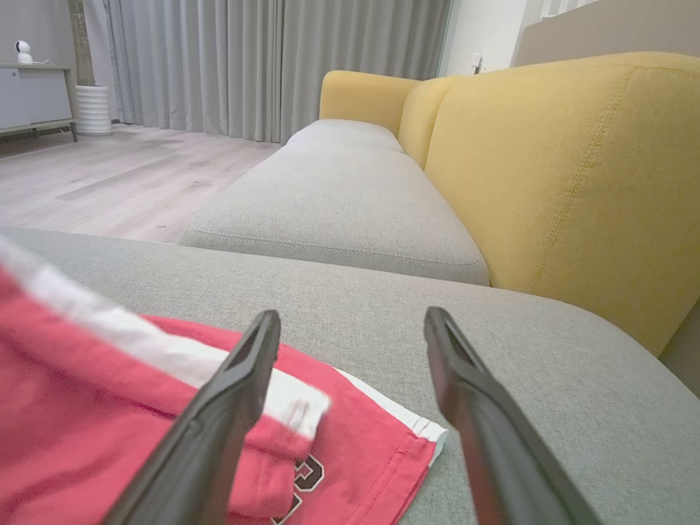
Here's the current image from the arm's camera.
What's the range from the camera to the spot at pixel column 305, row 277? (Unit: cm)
About 39.7 centimeters from the camera.
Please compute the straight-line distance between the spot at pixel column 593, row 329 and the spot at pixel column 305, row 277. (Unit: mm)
It comes to 332 millimeters.
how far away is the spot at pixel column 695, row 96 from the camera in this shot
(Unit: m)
0.455 meters from the camera.
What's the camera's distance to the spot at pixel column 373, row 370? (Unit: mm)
I'd say 263 millimeters.
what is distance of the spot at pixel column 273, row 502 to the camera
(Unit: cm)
Its depth is about 15.8 centimeters.
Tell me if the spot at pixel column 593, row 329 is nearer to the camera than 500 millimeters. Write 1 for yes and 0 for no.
1
